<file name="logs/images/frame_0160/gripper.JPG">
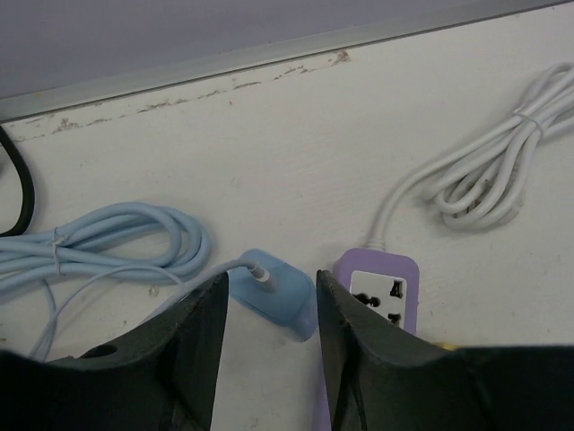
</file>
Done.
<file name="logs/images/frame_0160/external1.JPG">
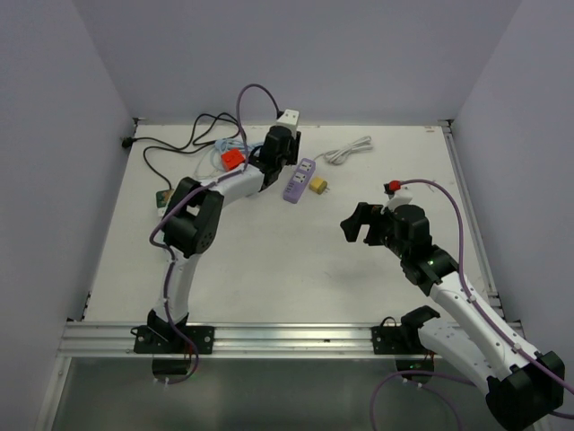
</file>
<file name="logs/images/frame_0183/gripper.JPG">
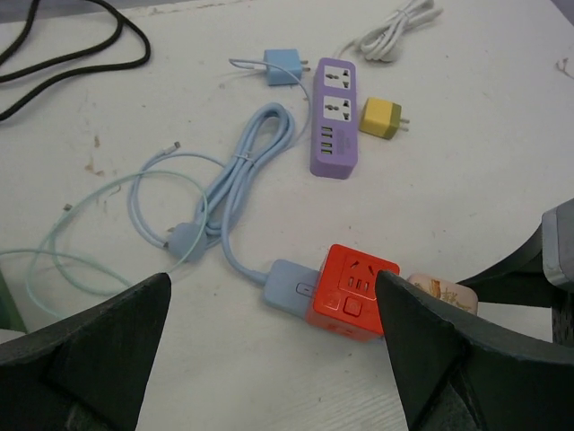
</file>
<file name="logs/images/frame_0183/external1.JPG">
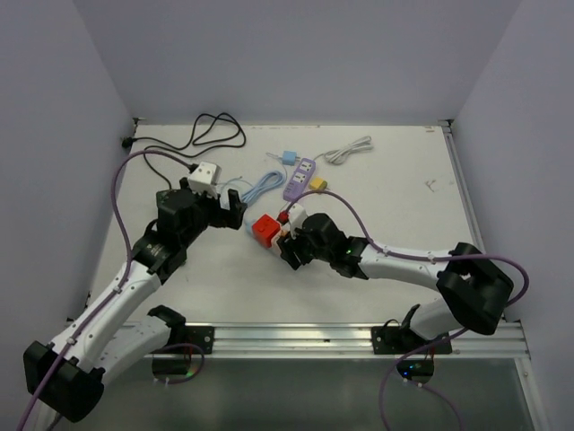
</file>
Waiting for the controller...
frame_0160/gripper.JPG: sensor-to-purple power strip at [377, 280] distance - 20.7 cm
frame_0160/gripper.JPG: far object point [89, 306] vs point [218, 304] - point [89, 306]
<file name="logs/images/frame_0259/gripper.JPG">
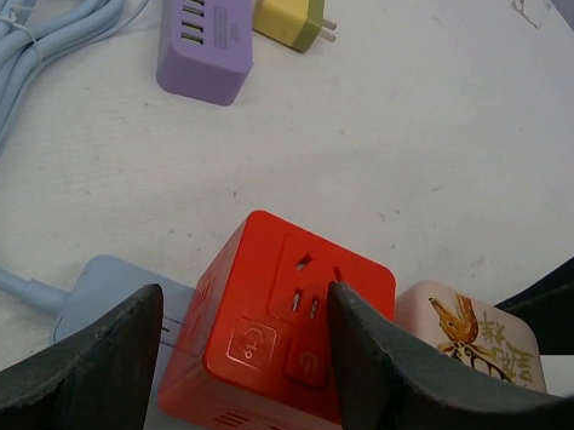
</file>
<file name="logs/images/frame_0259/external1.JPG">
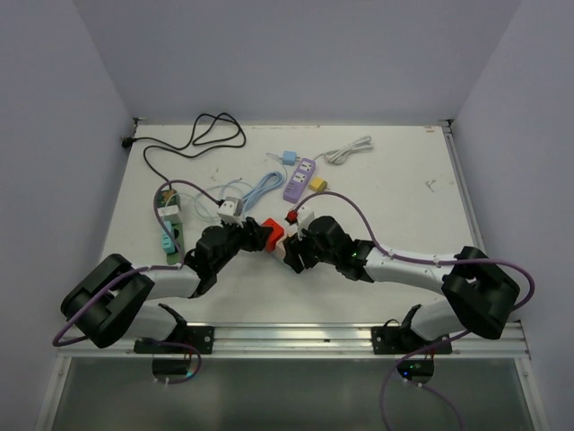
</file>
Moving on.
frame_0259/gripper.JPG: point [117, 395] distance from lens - 10.1 cm
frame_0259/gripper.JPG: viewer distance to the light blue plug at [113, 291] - 18.8 cm
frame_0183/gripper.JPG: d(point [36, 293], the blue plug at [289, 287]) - 23.4 cm
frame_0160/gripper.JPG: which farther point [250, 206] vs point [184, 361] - point [250, 206]
